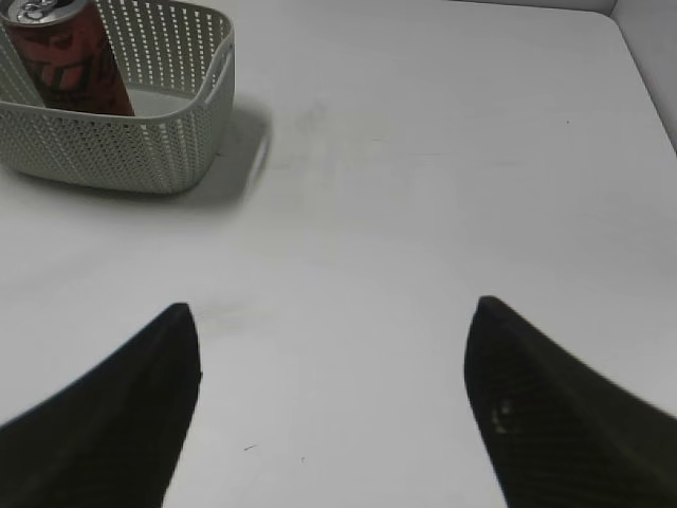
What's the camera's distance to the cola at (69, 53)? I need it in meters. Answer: It's 0.338 m away.
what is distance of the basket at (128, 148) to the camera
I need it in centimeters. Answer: Approximately 34.5 cm.
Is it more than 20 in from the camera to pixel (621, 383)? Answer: No
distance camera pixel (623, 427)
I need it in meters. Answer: Looks like 0.072 m.
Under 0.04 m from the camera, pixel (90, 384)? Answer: No
